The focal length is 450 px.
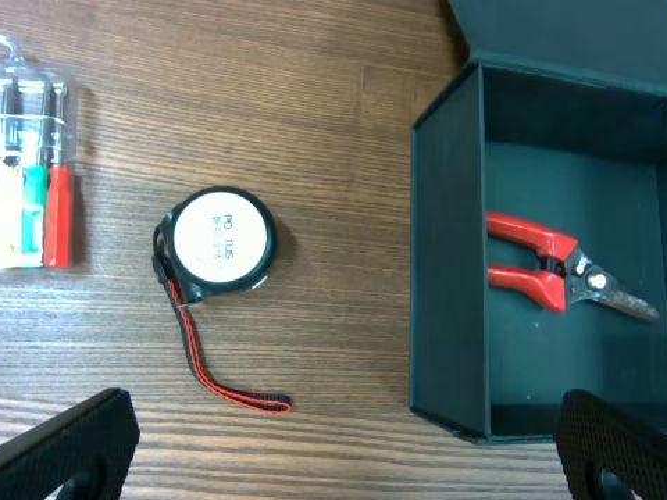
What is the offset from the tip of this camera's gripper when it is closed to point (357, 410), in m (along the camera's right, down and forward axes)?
(0.012, 0.058, 0.163)

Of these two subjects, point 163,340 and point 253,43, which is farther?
point 253,43

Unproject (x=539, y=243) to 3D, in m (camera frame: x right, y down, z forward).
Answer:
(0.131, -0.004, 0.280)

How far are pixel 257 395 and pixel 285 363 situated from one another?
0.022 m

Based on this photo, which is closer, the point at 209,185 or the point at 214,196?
the point at 214,196

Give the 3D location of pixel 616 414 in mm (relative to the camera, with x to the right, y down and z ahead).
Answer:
(49, 29, 76)

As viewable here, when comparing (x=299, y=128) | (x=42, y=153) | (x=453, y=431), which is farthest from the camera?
(x=299, y=128)

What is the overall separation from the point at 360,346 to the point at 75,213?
0.566ft

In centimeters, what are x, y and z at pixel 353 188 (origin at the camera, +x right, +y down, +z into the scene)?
(1.3, -3.8, 27.9)

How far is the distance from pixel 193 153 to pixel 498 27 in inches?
7.15

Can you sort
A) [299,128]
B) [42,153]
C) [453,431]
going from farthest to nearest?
[299,128], [42,153], [453,431]

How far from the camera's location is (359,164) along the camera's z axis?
28.2 cm

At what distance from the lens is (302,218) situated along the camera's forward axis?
0.269 m

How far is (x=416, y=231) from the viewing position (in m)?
0.277

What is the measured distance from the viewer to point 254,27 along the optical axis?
0.929ft

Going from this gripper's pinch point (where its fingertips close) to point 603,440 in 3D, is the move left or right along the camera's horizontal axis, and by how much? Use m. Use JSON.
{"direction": "right", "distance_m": 0.045}

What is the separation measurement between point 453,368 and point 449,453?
0.078 meters

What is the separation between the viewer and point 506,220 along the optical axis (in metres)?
0.281

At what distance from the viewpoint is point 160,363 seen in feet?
0.790

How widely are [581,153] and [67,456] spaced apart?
0.342 metres

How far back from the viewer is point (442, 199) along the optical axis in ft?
0.806

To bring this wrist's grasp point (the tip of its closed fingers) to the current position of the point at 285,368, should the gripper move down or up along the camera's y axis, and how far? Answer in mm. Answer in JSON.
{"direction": "down", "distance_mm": 32}

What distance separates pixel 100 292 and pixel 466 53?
0.912 feet

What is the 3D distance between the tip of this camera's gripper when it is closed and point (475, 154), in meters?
0.158

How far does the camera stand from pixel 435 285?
0.807ft

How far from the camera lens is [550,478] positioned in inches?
10.85

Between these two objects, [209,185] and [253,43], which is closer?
[209,185]
